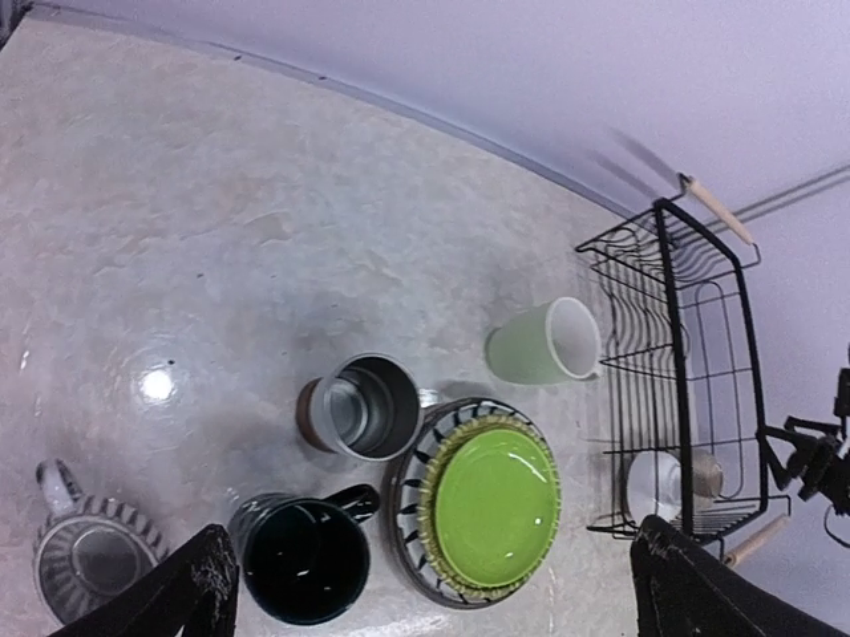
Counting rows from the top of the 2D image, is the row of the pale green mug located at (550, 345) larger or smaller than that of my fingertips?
Smaller
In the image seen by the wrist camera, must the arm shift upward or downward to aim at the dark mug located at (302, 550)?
down
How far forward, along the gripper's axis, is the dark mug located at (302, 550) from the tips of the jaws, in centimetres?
14.2
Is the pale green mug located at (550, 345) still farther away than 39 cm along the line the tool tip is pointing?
No
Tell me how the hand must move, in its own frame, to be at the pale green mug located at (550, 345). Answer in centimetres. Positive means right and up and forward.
(11.4, -11.7, 30.2)
